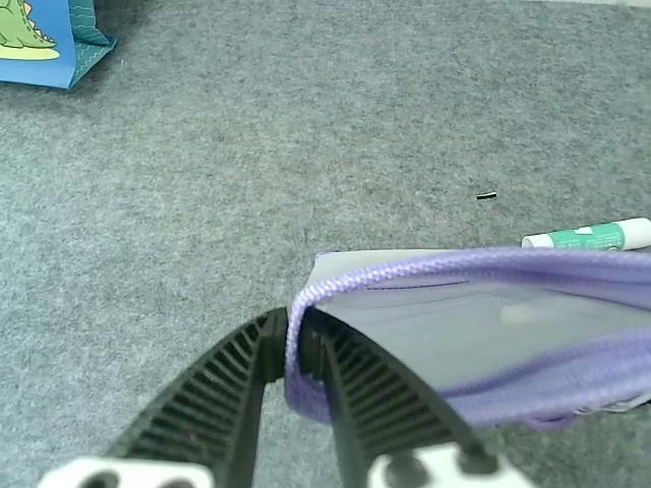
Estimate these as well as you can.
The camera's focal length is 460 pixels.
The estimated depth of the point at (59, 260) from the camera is 26.9 centimetres.
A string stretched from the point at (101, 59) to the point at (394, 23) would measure 19.3 centimetres.
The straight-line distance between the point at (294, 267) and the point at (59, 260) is 13.6 centimetres.
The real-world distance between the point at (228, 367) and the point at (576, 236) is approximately 25.3 centimetres.
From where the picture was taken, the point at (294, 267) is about 27.5 centimetres away.
